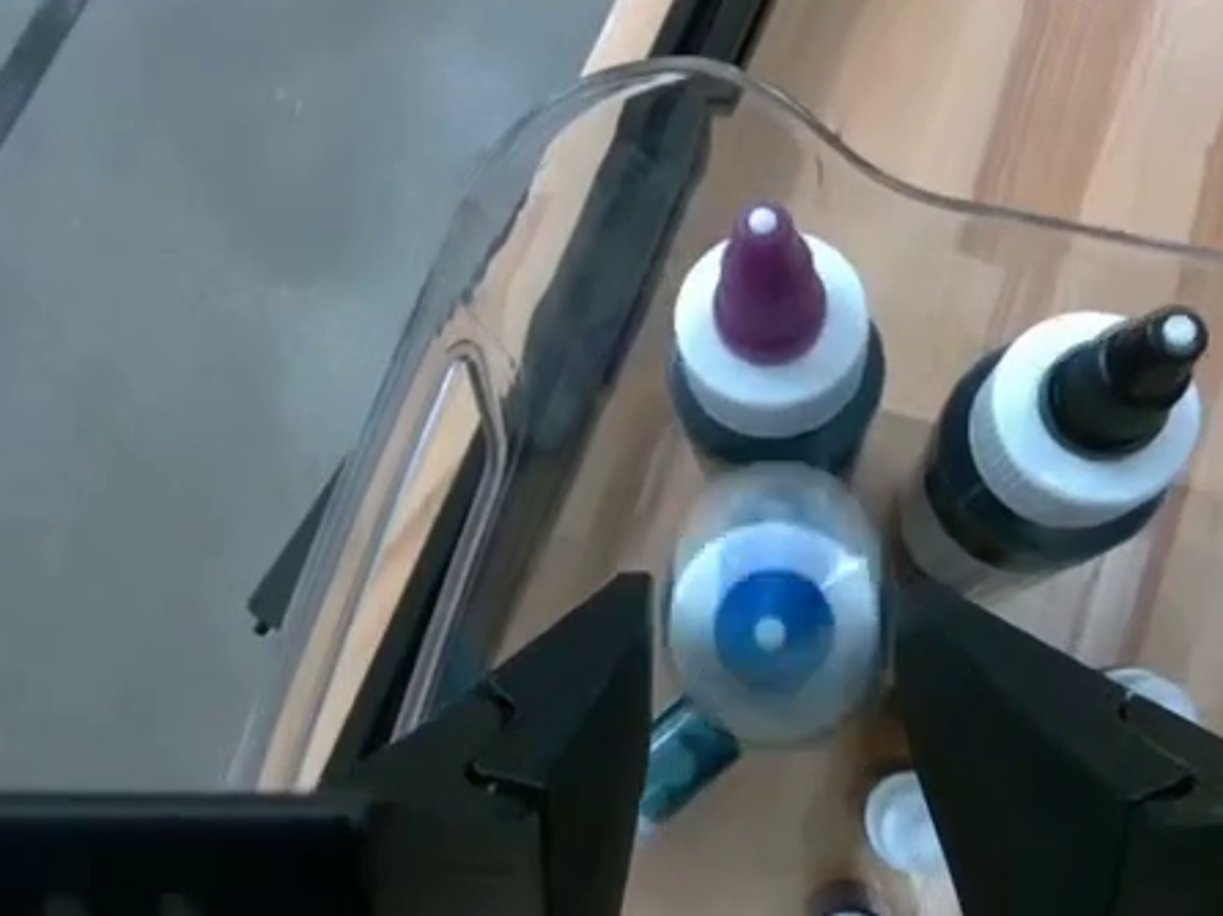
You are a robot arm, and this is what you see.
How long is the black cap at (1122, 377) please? roughly 2.1 cm
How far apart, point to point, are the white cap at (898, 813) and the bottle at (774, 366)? roughly 9.0 cm
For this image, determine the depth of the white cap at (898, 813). roughly 15.8 cm
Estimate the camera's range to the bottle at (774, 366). roughly 11.6 cm
